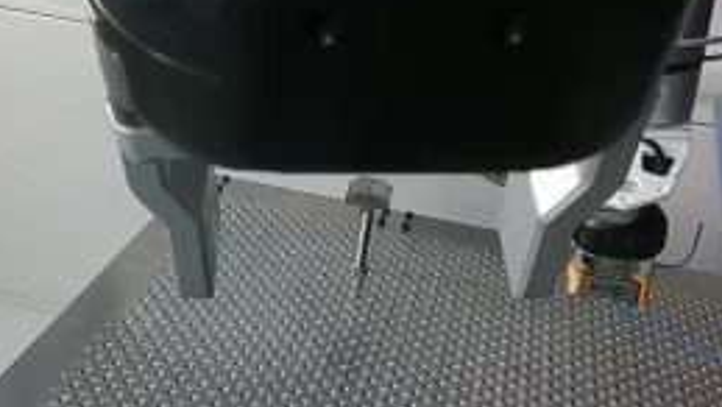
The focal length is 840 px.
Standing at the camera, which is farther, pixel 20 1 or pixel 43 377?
pixel 20 1

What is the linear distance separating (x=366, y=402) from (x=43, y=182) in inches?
48.44

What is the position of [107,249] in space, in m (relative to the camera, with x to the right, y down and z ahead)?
(-0.545, 0.098, 1.786)

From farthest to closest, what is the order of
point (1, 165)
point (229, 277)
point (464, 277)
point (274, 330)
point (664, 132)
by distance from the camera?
point (1, 165) → point (464, 277) → point (229, 277) → point (274, 330) → point (664, 132)

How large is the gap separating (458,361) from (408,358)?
0.158 ft

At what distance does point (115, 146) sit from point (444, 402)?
3.673ft

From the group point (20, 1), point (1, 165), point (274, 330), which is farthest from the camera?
point (1, 165)

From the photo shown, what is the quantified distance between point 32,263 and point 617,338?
1387mm

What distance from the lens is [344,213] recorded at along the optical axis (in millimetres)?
1045

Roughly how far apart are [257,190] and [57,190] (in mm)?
843

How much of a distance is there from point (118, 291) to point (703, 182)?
3.328ft

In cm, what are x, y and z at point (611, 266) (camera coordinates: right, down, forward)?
(21.3, 5.4, 73.7)

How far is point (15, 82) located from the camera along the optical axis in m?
1.645

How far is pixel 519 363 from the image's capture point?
81.4cm

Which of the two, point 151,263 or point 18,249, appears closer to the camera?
point 151,263

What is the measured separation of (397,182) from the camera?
5.083 feet

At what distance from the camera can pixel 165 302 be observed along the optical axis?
2.708ft

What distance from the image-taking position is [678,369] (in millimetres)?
839

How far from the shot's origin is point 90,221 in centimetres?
176.0

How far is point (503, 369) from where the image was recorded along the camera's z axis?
0.802m

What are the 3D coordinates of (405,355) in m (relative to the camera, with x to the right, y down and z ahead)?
(0.042, 0.144, 0.800)

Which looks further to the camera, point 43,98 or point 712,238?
point 43,98

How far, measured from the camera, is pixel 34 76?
1.630 meters
